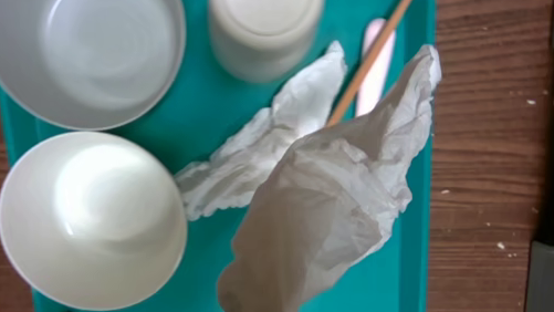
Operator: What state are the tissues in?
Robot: Crumpled
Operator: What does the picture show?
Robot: A teal tray on a wooden surface holds white bowls, an upturned cup, crumpled white tissues, a wooden stick and a pale pink utensil.
Operator: How far back from the lens is the surface at (149, 209) (cm)? Leave out the unit.
Robot: 26.2
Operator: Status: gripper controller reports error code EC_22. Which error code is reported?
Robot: The reported error code is EC_22.
Operator: Is it the case that the teal tray @ (411, 273) is closer to the camera than the surface at (153, 163)?
Robot: No.
Operator: Depth of the cup @ (264, 13) from the viewer (cm)? Leave out the unit.
Robot: 17.7
